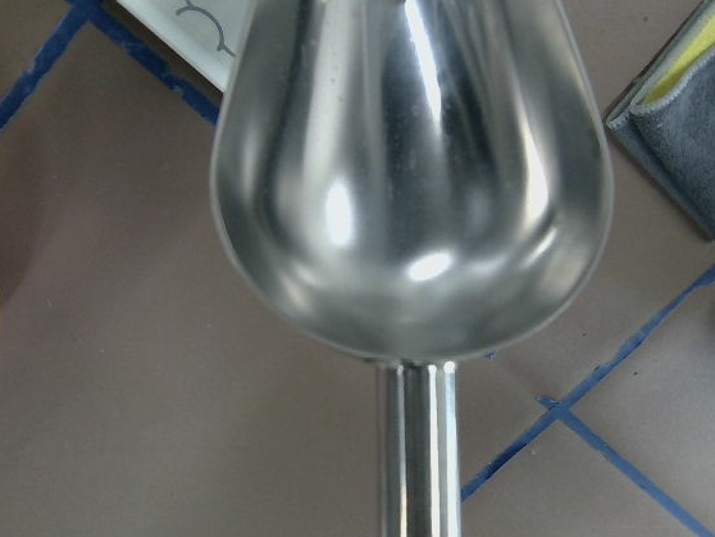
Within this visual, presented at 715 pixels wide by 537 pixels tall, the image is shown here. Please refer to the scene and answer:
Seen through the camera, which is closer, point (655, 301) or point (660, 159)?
point (660, 159)

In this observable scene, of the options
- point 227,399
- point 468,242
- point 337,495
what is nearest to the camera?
point 468,242

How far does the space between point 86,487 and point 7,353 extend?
0.11 m

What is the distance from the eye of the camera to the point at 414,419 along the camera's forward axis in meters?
0.12

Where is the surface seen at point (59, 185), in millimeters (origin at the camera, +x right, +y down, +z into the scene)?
(-170, -48, 338)

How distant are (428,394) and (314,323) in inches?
1.29

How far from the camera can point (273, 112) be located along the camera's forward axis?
157mm

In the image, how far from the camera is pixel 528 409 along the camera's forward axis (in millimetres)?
431

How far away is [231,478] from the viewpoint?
42.4 centimetres

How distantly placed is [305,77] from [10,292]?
0.941 feet

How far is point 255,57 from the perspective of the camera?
0.17m

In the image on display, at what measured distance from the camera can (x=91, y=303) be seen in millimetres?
366

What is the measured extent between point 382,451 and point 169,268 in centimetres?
26.7

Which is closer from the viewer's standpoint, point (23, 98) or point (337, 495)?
point (23, 98)

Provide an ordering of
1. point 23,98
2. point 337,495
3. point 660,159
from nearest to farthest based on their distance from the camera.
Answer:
point 23,98 → point 660,159 → point 337,495

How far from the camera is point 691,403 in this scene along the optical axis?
0.44 m

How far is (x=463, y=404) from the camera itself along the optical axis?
16.67 inches

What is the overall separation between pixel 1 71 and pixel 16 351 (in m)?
0.17

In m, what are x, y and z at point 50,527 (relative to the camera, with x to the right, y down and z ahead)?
(-0.216, 0.182, 0.422)

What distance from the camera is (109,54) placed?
0.32 meters

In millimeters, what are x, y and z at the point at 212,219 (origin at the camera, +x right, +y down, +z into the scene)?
(-87, -29, 355)

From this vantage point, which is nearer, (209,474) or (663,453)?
(209,474)

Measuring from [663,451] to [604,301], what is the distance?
0.15 meters
